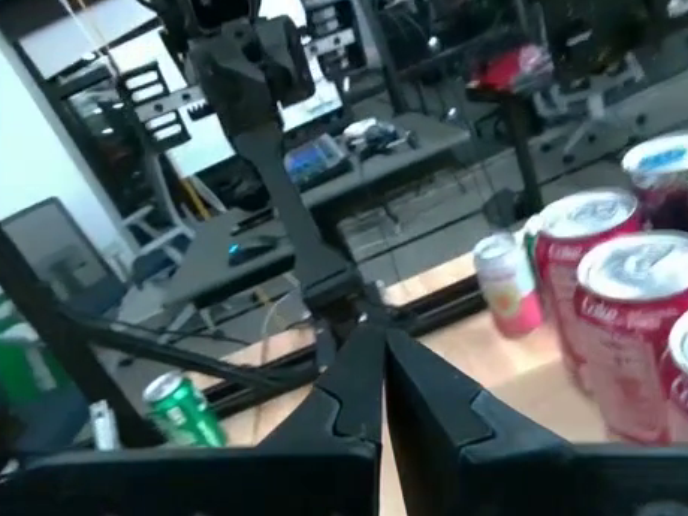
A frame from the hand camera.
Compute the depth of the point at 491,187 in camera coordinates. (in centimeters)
Close to 331.1 cm.

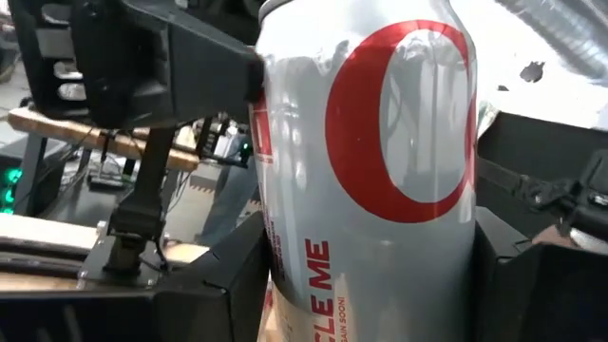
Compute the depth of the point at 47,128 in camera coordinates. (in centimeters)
Close to 128.8 cm.

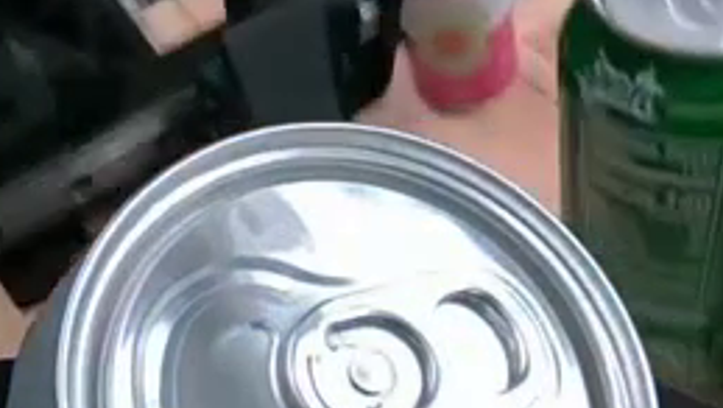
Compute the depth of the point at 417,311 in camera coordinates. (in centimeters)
Close to 8.5 cm.

